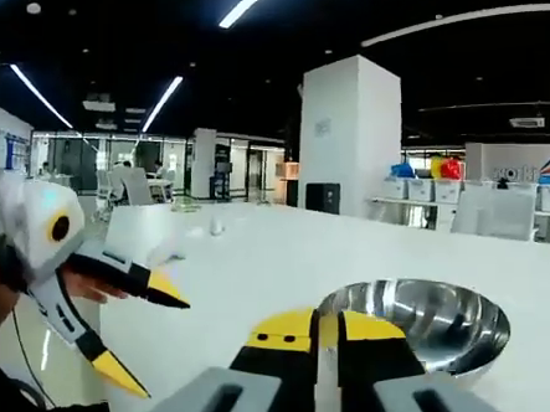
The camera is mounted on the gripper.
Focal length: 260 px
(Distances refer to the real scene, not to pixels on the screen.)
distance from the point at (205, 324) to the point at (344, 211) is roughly 283.7 cm
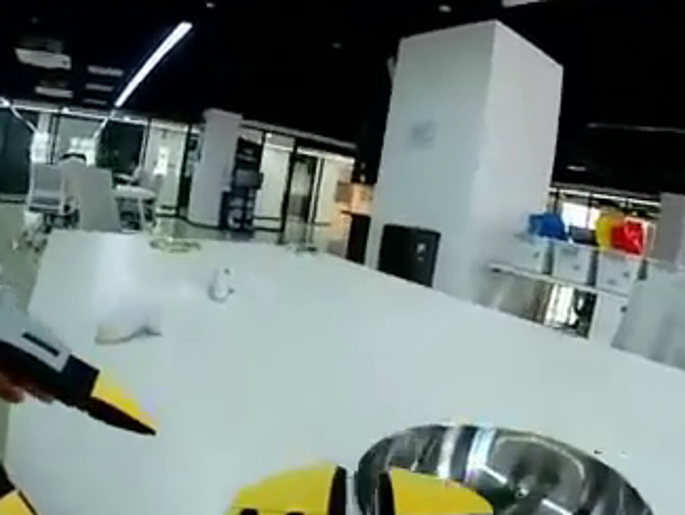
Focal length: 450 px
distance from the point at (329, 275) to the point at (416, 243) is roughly 163.9 cm
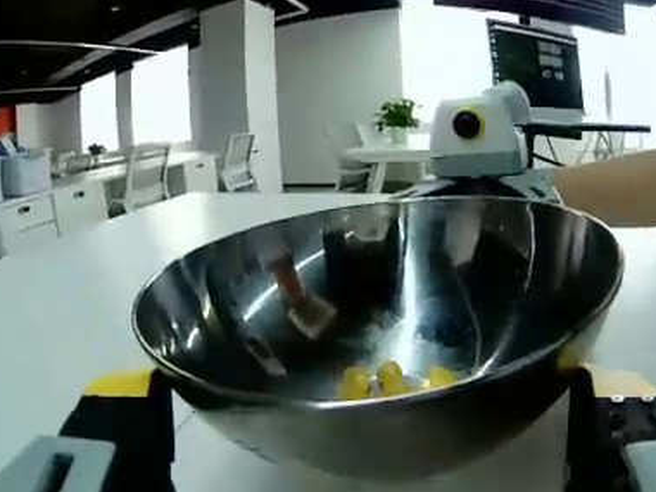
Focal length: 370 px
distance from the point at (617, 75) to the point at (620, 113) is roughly 52.0 cm
